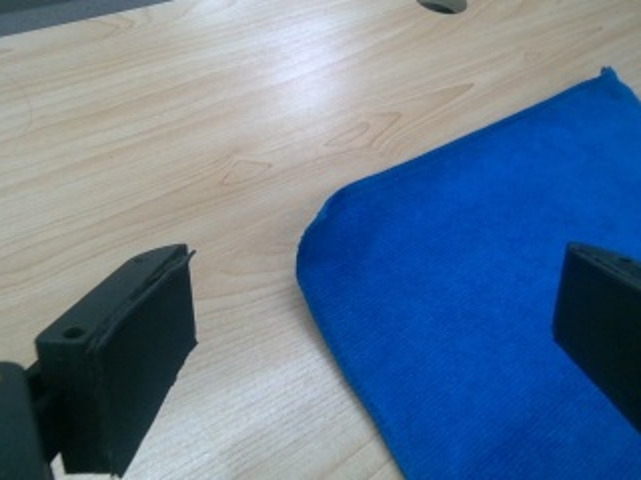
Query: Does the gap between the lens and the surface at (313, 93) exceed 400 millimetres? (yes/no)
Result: No.
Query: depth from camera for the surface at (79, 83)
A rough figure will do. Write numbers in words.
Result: Two hundred seventy-nine millimetres.
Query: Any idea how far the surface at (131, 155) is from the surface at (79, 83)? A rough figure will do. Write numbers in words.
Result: Seventy-five millimetres.
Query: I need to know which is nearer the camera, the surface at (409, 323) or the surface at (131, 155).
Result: The surface at (409, 323).
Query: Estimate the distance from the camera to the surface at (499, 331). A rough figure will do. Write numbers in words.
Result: Two hundred ten millimetres.
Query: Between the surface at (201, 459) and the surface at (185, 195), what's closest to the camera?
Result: The surface at (201, 459).
